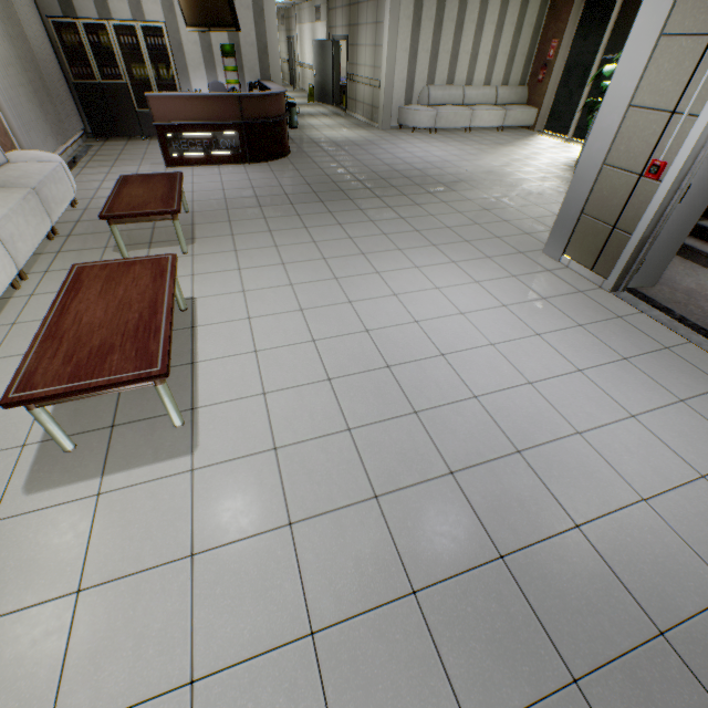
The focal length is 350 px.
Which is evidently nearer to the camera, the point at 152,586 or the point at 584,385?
the point at 152,586

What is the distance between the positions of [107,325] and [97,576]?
145 centimetres

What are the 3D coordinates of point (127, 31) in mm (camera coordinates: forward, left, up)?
(7770, 4965, 7078)

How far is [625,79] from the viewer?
3.33 meters

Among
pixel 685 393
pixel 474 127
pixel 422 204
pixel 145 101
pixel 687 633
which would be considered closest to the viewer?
pixel 687 633

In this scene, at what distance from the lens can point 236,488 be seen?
207 cm

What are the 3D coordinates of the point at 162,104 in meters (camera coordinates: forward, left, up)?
(6.41, 3.48, 4.52)

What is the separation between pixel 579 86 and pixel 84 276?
43.6ft

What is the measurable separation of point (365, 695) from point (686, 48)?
16.2 feet

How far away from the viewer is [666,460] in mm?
2295

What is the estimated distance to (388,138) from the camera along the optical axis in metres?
9.96

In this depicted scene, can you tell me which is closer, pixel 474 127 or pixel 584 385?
pixel 584 385

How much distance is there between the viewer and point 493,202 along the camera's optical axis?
6.06m

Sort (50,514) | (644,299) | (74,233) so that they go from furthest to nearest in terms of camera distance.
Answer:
1. (74,233)
2. (644,299)
3. (50,514)

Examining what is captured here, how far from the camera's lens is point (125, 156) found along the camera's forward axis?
25.1 ft

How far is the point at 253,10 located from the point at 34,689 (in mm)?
11889

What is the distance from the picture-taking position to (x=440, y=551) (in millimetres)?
1843

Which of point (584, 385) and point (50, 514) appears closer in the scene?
point (50, 514)

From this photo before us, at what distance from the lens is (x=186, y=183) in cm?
639

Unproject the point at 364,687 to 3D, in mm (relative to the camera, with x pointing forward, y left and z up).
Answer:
(1444, -43, -1361)

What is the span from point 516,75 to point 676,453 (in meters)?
13.4

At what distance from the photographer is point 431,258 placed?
440cm

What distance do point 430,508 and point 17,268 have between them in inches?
177
